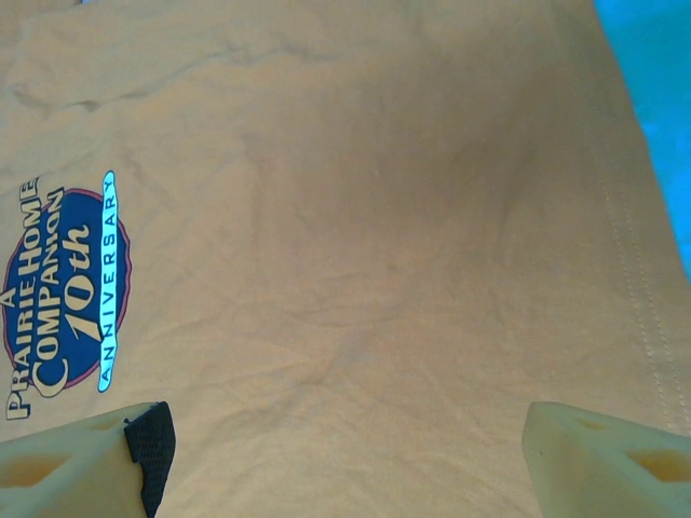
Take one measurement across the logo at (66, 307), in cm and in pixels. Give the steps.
Physical span ≈ 16.7 cm
Edges: (61, 188), (70, 386)
Span in pixels = sqrt((70 - 61)^2 + (386 - 188)^2) = 198 px
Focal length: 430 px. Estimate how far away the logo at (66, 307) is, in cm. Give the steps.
Distance = focal length * physical span / span in pixels = 430 * 16.7 / 198 = 36.3 cm
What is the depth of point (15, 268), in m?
0.370
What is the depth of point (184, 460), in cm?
26.2
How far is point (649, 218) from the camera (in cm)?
18.0
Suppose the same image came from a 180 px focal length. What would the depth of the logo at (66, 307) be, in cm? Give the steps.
Distance = focal length * physical span / span in pixels = 180 * 16.7 / 198 = 15.2 cm
